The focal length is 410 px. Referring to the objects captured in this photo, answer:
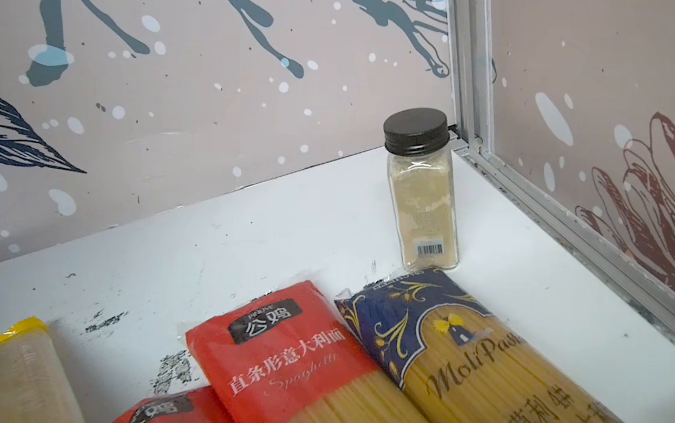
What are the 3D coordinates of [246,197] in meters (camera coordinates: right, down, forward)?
(-0.088, -0.013, 0.463)

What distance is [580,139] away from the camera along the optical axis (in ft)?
1.11

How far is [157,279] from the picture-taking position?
381 millimetres

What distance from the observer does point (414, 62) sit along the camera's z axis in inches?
19.25

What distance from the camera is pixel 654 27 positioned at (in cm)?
23.4

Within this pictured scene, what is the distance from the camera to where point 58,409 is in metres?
0.24

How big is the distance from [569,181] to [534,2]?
161mm

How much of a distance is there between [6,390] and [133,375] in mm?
58

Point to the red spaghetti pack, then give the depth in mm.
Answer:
(331, 417), 191 mm

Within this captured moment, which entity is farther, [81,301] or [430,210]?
[81,301]

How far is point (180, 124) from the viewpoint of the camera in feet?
1.57

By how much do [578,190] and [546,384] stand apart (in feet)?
0.81

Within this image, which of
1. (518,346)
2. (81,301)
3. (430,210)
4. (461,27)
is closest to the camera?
(518,346)

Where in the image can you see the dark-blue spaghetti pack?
(514,405)

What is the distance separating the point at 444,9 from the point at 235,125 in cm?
26.8

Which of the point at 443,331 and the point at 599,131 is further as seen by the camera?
the point at 599,131

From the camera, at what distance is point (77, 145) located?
0.47 metres

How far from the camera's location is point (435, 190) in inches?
10.35

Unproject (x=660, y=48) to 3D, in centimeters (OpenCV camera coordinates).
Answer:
(21.5, -10.2, 23.4)
